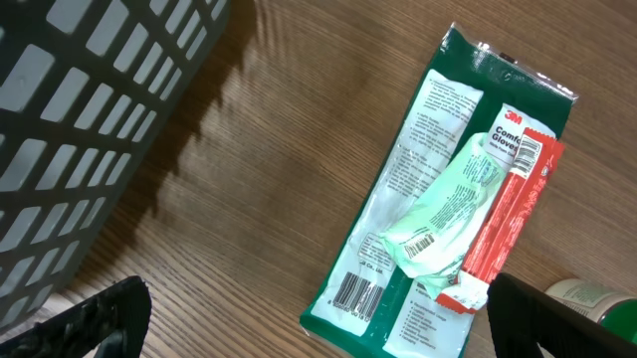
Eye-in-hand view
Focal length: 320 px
If you ran np.flipud on the photo, which side would the grey basket near (103, 58) appear on, left or right?
left

To crop this photo so the bottle near (609, 306) stays in but the green packet near (372, 314) is cut off, which side should I trim from, right or left?
left

Explaining to a person looking back at the camera: is the green packet near (372, 314) on their right or left relative to the bottle near (609, 306)?
right

